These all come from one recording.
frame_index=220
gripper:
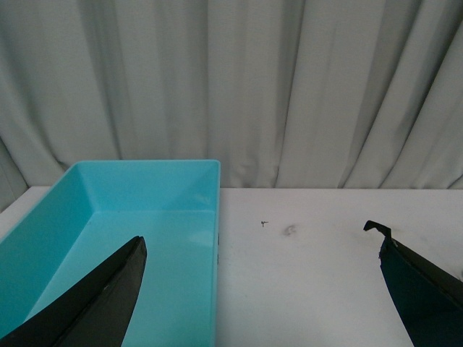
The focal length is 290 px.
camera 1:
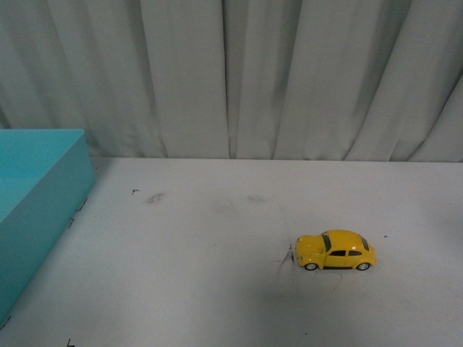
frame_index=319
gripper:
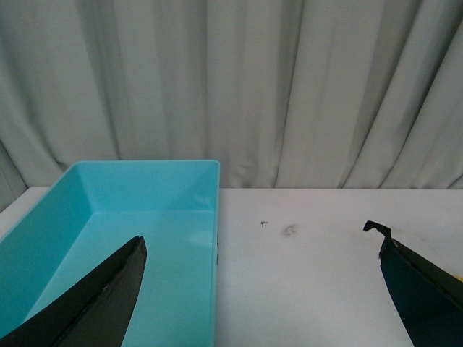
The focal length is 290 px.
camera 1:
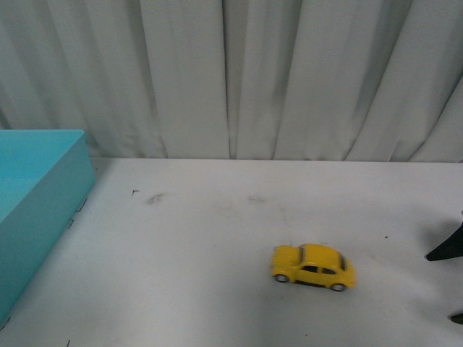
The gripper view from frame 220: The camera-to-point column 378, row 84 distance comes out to 0.470 metres.
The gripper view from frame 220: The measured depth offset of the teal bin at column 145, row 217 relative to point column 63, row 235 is 0.080 metres.
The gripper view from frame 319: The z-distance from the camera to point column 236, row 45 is 0.419 metres.
